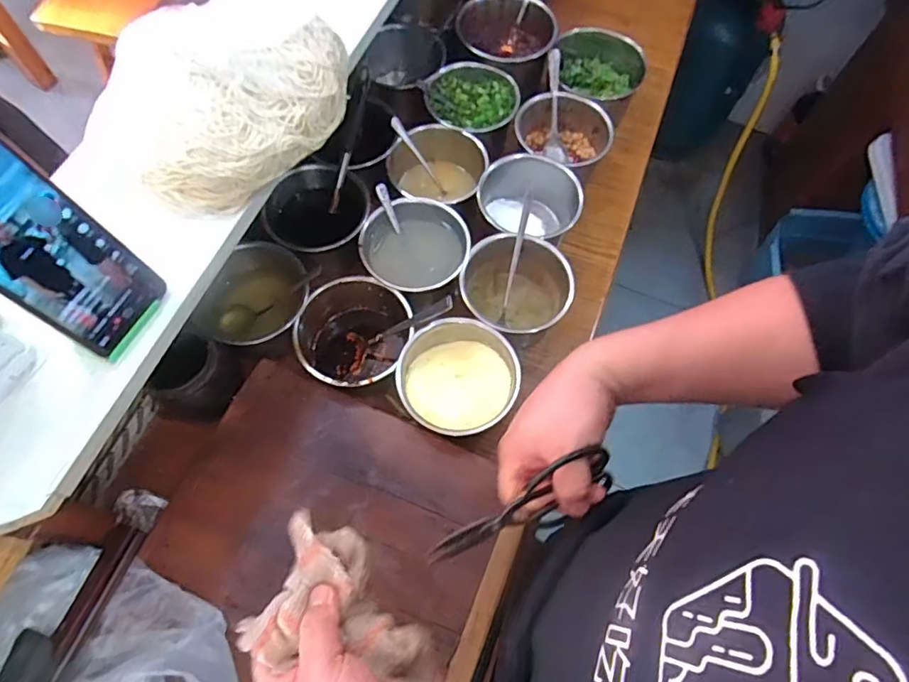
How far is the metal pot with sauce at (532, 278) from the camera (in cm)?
68.7
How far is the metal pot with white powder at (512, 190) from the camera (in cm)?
74.5
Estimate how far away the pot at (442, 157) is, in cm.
76.8
